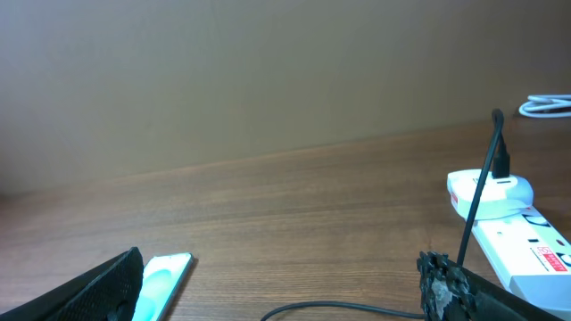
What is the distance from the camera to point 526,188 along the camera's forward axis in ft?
0.95

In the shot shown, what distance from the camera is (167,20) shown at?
22.32 inches

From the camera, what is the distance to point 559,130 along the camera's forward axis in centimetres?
46.4

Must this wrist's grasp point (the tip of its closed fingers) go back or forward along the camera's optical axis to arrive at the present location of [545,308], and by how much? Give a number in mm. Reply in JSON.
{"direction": "forward", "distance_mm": 122}

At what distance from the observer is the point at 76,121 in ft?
2.32

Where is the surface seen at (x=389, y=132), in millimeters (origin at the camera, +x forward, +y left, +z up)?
(604, -223, 57)

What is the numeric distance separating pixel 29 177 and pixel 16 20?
0.43m

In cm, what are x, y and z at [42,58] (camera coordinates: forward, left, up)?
(64.3, 53.9, 22.8)

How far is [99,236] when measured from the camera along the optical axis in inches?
20.25

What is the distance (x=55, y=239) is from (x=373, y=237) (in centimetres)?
57.7

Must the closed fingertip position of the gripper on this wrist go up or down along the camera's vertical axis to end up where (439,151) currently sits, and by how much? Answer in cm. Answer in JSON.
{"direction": "up", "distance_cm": 5.0}

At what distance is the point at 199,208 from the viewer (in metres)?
0.52

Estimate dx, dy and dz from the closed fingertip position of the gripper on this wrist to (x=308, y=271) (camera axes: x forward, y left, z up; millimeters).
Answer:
(236, -30, -93)

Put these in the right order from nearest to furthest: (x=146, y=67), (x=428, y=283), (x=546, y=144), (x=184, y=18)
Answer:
(x=428, y=283) < (x=546, y=144) < (x=184, y=18) < (x=146, y=67)

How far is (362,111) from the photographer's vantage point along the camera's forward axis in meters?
0.59

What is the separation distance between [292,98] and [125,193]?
0.43m

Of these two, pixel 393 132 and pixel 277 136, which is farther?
pixel 277 136

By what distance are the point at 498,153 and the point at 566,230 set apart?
106 mm

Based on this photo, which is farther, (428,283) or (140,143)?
(140,143)

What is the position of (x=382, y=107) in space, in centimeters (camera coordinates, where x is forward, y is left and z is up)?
(58.3, -20.1, 10.6)

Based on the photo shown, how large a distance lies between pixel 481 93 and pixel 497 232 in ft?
1.19

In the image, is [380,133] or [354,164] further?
[380,133]

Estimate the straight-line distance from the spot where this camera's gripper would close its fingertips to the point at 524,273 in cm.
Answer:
26.0

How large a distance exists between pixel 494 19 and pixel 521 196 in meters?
0.36

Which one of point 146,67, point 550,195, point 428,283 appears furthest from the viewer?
point 146,67

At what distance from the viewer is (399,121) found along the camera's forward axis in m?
0.59

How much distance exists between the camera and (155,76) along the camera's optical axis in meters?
0.62
